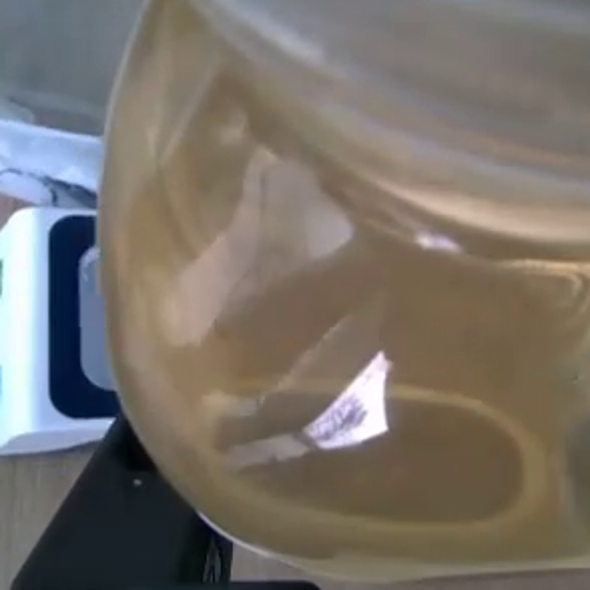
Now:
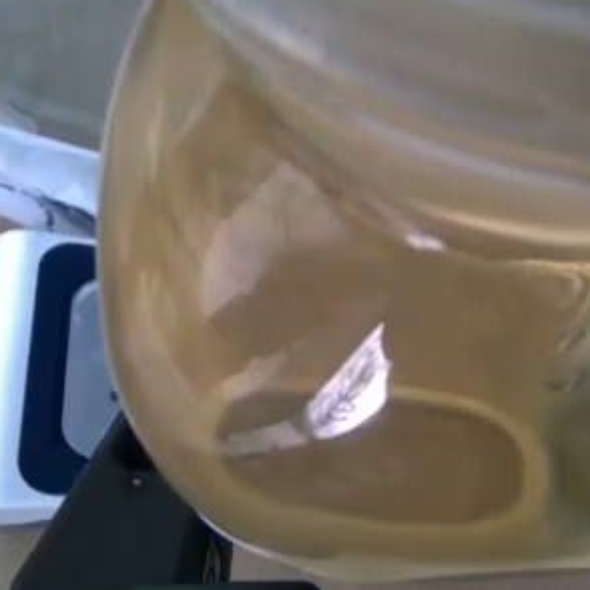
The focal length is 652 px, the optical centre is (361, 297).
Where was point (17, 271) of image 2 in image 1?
[31, 244]
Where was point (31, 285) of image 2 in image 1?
[44, 254]
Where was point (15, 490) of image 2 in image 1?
[51, 419]
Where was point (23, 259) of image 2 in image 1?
[35, 233]
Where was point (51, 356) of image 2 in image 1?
[67, 311]
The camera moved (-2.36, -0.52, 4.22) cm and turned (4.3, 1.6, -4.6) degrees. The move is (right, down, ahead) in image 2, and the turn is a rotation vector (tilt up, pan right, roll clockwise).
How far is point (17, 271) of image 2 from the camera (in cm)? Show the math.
Match in image 1: (31, 244)
Lens distortion: small
Corrected for the turn = (31, 244) rotated by (-4.3, -1.6, 4.6) degrees = (13, 265)
Shift in y = 265 - 271 = -6 px, too small to triangulate
Estimated depth ~ 24.2 cm
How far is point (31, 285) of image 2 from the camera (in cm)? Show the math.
Match in image 1: (44, 254)
Lens distortion: small
Corrected for the turn = (44, 254) rotated by (-4.3, -1.6, 4.6) degrees = (25, 276)
Shift in y = 276 - 285 = -9 px, too small to triangulate
Estimated depth ~ 24.2 cm
